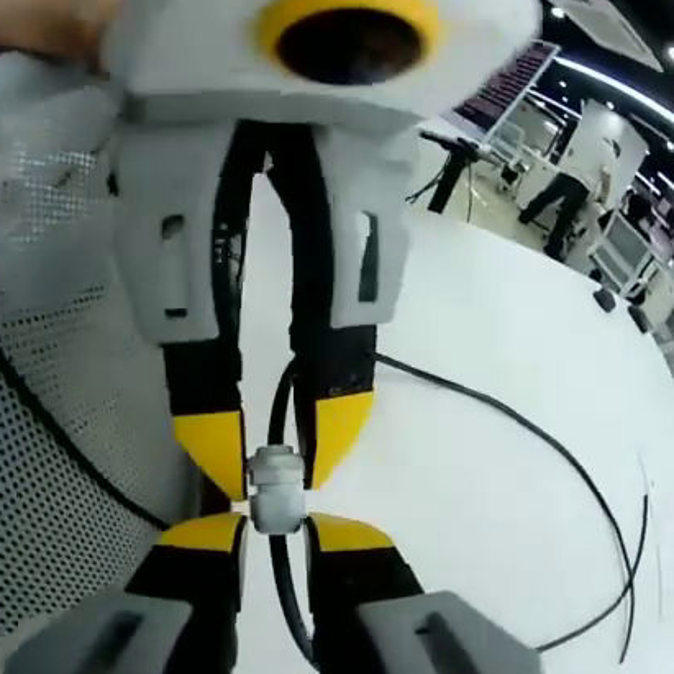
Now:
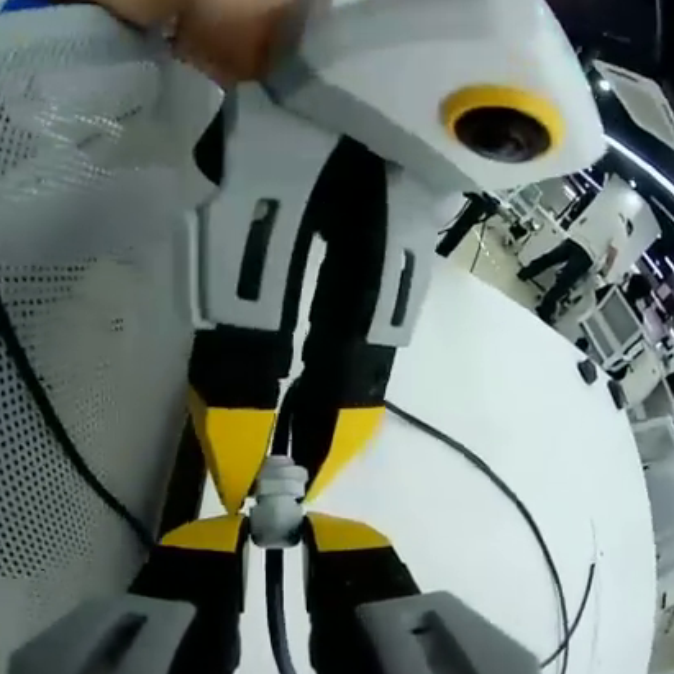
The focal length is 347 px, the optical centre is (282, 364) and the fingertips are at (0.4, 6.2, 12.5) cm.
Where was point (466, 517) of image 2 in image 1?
[506, 470]
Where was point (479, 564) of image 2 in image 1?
[527, 516]
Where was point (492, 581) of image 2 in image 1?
[544, 531]
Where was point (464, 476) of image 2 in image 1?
[497, 428]
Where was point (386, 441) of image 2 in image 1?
[408, 408]
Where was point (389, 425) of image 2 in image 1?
[411, 390]
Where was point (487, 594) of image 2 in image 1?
[540, 546]
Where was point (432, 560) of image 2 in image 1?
[476, 519]
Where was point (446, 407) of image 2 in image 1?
[467, 362]
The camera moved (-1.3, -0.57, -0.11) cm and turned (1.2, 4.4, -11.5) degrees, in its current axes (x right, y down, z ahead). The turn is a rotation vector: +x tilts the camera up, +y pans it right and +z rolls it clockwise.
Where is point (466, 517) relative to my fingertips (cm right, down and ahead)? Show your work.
In image 1: (506, 470)
Lens distortion: too large to triangulate
Depth ≈ 26.0 cm
Right of the camera ≈ 16.7 cm
Down from the camera ≈ 13.9 cm
From the fingertips = (right, down, depth) - fingertips = (16.7, 13.9, 26.0) - (0.4, 6.2, 12.5) = (16.3, 7.7, 13.5) cm
If I closed now, would that point be between the fingertips? no
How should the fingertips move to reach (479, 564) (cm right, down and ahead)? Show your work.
In image 1: (527, 516)
Lens distortion: too large to triangulate
Depth ≈ 23.6 cm
Right of the camera ≈ 17.8 cm
Down from the camera ≈ 18.1 cm
From the fingertips = (right, down, depth) - fingertips = (17.8, 18.1, 23.6) - (0.4, 6.2, 12.5) = (17.4, 11.9, 11.1) cm
If I closed now, would that point be between the fingertips? no
